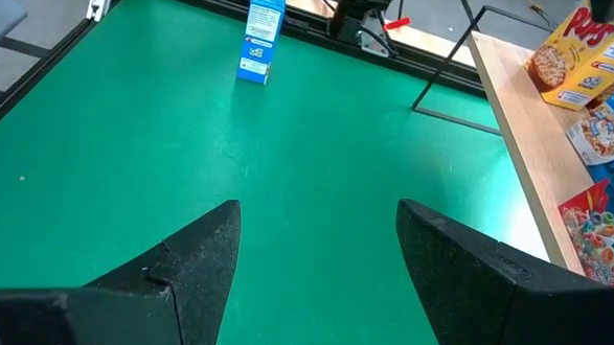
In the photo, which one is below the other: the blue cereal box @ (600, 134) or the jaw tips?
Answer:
The jaw tips appear below the blue cereal box @ (600, 134) in the photo.
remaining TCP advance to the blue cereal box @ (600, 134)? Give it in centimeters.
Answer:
20.9 centimeters ahead.
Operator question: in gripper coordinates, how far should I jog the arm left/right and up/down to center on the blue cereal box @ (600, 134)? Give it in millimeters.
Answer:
To line the gripper up with the blue cereal box @ (600, 134) in its own frame, it should move 277 millimeters to the right and 33 millimeters down.
